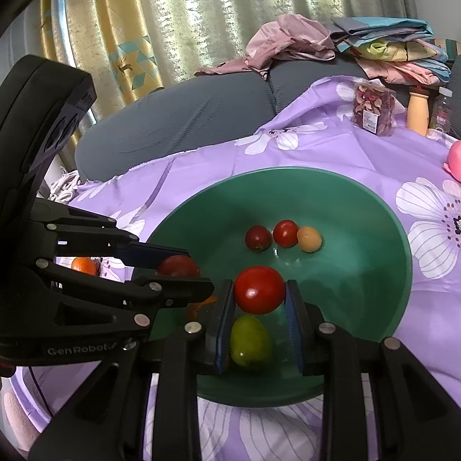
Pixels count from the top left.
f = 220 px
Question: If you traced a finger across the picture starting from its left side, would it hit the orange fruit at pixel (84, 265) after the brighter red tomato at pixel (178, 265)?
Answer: No.

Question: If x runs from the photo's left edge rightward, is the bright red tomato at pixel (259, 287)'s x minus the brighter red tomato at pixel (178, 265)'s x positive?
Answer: Yes.

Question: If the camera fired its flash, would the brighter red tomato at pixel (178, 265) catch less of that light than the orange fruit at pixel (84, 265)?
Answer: No.

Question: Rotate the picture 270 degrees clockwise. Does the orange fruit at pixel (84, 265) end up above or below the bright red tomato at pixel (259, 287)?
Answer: Below.

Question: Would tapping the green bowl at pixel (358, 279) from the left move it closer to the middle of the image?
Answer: No.

